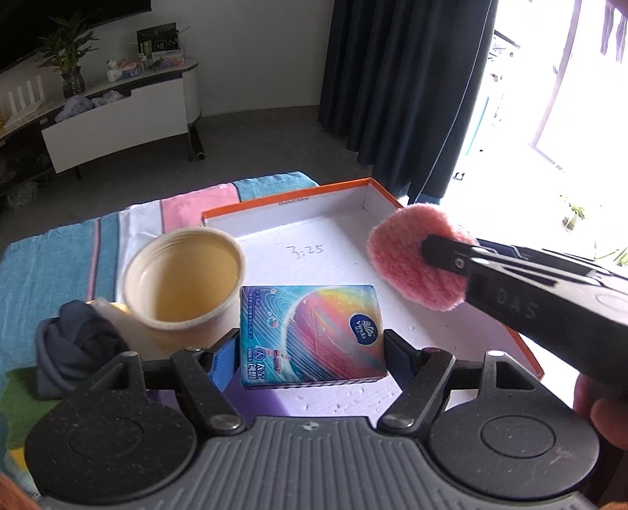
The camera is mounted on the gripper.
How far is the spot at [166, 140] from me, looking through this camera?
125.0 cm.
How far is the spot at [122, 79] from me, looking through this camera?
77.0 cm.
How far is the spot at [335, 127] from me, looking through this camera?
133.2 cm.
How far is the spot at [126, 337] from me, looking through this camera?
19.4 cm.
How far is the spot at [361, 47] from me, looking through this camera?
99.5 cm.
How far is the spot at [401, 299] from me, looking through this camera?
30.6 cm.
